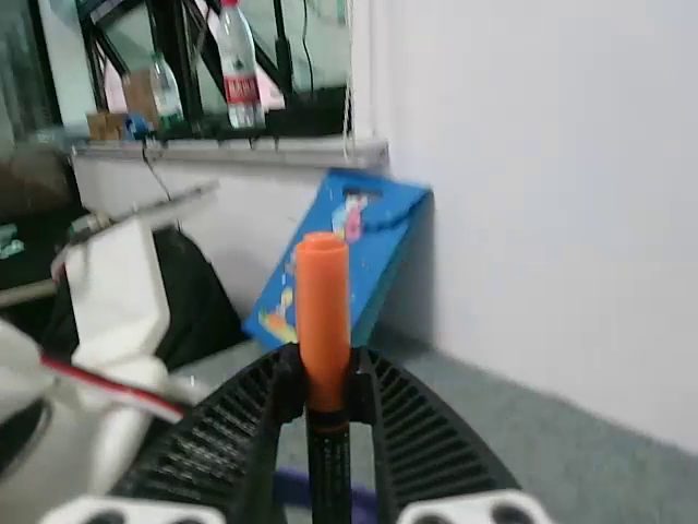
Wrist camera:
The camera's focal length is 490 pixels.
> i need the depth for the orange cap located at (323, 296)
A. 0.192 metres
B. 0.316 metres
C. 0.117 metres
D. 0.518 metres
C.
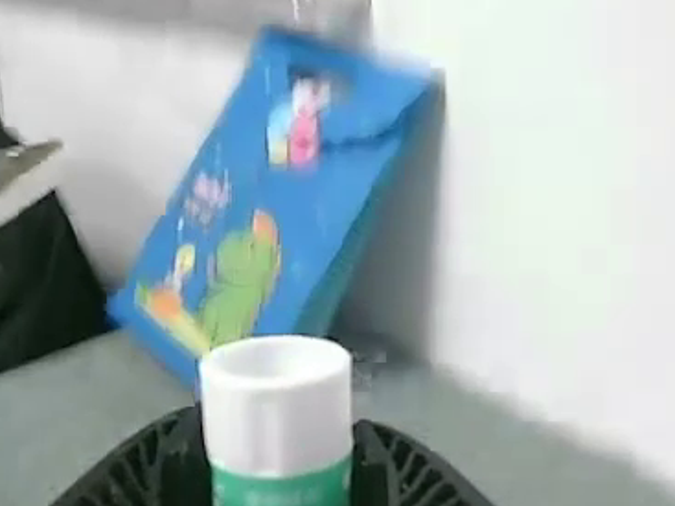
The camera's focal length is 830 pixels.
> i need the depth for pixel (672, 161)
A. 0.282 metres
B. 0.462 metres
B.
